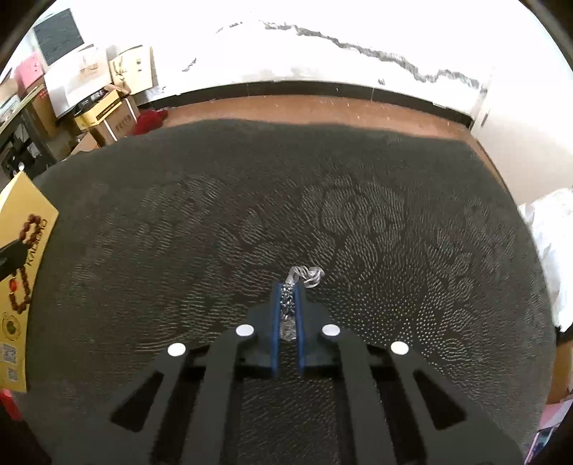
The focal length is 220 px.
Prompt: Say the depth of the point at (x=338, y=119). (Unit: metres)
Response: 1.019 m.

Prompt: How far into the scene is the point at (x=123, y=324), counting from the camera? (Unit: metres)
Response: 0.125 m.

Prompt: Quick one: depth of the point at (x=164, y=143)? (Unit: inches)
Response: 9.4 in.

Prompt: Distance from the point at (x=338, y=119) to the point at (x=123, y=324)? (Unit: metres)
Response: 1.189 m.

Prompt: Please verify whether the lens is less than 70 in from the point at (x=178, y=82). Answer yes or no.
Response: Yes.

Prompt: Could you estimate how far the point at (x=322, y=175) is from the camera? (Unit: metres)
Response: 0.190 m.

